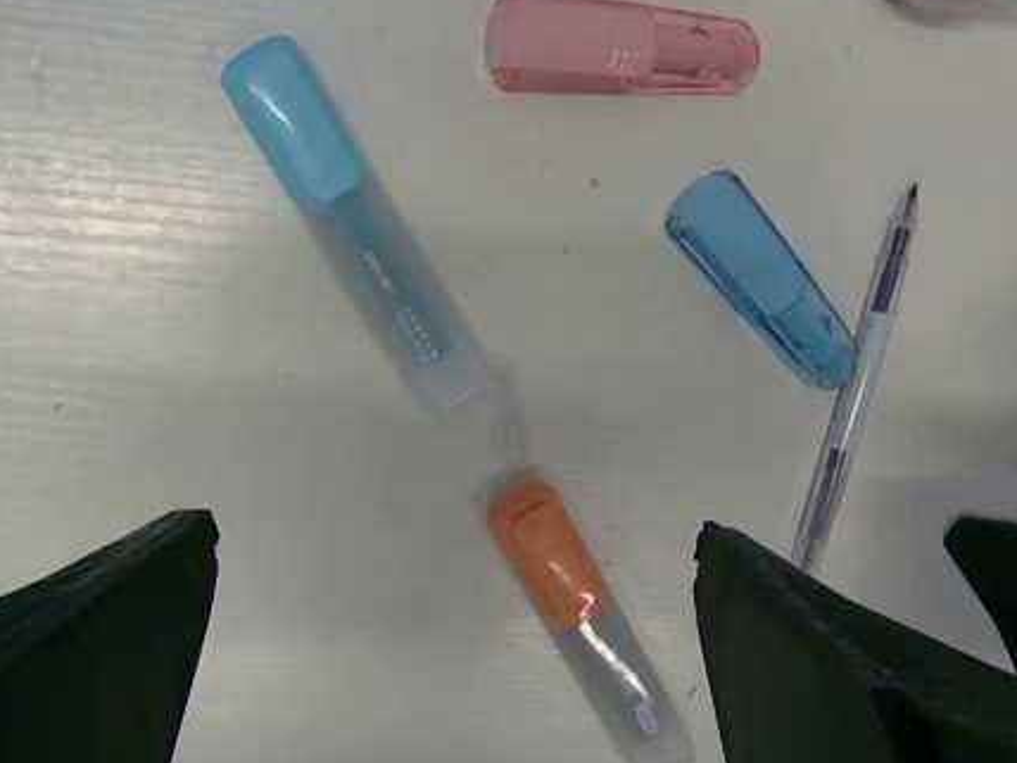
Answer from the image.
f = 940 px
Exceeds 3.7 centimeters in width: the blue marker at (274, 86)? (Y/N)
N
What's the biggest dimension of the blue marker at (274, 86)?
Roughly 11.7 centimeters at its longest.
From where this photo was taken, how far away is the pink-capped cylinder at (552, 43)?
Close to 26.8 centimeters.
How far is the pink-capped cylinder at (552, 43) from the blue marker at (274, 86)?
Roughly 8.1 centimeters in a straight line.
gripper aperture needed for the pink-capped cylinder at (552, 43)?
Best guess: 2.5 centimeters.
Tell me the distance between the camera and the blue marker at (274, 86).
24.9 centimeters.
